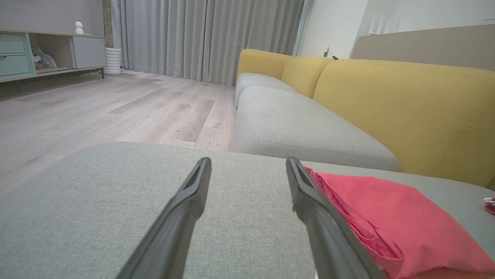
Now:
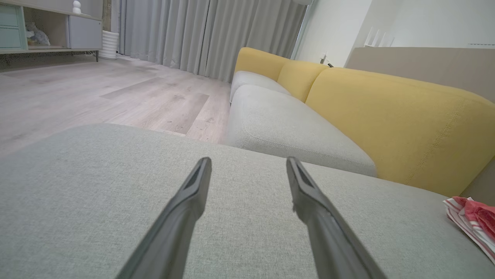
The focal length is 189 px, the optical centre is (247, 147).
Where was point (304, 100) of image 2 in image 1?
[311, 96]
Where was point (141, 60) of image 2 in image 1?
[145, 72]
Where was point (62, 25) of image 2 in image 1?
[66, 47]
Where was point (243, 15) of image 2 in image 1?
[241, 17]
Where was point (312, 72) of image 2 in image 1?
[317, 66]
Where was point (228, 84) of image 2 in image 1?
[232, 88]
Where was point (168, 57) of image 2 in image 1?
[171, 67]
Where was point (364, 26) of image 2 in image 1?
[367, 14]
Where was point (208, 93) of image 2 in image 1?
[213, 99]
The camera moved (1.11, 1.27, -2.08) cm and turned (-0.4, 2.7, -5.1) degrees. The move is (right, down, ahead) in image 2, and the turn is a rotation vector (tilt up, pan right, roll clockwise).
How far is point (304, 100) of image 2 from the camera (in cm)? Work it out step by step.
In image 1: (311, 96)
Lens distortion: small
Corrected for the turn = (311, 96) rotated by (0.4, -2.7, 5.1) degrees = (306, 101)
Parallax in x = 306 - 304 = 2 px, too small to triangulate
Depth by eye: about 167.0 cm
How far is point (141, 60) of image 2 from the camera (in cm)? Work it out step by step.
In image 1: (145, 72)
Lens distortion: small
Corrected for the turn = (145, 72) rotated by (0.4, -2.7, 5.1) degrees = (140, 59)
Parallax in x = 140 - 141 = -1 px, too small to triangulate
Depth by eye: about 320.8 cm
